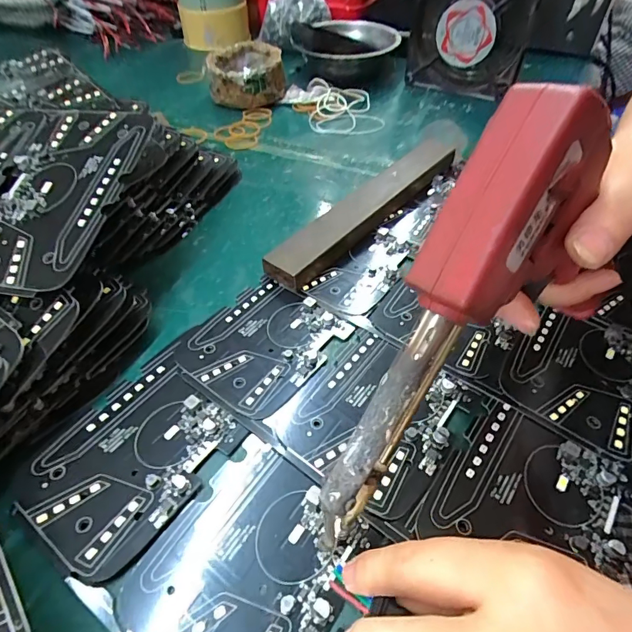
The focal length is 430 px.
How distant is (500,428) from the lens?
0.710 feet

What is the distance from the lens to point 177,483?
0.199 meters

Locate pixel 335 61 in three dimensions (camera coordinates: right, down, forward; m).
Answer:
(0.022, -0.289, 0.485)

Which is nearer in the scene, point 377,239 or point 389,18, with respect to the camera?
point 377,239

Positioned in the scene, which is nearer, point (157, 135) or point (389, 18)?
point (157, 135)

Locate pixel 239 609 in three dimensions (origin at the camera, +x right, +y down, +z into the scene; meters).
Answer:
(-0.030, 0.116, 0.169)

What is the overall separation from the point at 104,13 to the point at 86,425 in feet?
1.884

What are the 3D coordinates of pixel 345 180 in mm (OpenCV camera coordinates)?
(26, -118, 371)

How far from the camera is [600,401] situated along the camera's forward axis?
8.91 inches

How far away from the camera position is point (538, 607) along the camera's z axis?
107mm

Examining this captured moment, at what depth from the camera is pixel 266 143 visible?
0.419 metres

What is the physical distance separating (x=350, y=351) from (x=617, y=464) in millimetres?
141

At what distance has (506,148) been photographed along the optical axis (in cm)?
14.1

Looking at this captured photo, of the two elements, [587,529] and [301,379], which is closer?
[587,529]

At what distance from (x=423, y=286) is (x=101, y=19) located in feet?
2.086

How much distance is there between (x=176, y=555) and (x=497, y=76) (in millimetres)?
535

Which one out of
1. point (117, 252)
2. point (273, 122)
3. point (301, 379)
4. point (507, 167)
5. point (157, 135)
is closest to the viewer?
point (507, 167)

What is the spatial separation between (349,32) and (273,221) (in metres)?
0.366

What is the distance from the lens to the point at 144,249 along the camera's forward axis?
30.6cm

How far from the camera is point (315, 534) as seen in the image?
18.6 cm

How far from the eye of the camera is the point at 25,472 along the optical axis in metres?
0.204

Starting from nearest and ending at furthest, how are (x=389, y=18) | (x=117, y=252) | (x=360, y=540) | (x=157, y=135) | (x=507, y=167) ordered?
1. (x=507, y=167)
2. (x=360, y=540)
3. (x=117, y=252)
4. (x=157, y=135)
5. (x=389, y=18)

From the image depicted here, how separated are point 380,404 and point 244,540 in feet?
0.296
